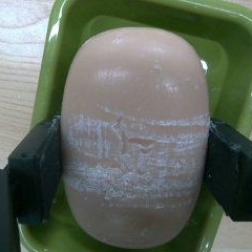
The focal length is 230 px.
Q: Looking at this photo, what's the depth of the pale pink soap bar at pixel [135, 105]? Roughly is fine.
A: 7 cm
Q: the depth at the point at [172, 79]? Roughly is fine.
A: 7 cm
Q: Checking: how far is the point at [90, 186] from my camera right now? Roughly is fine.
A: 8 cm
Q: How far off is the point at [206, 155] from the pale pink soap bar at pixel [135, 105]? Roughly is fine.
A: 4 cm
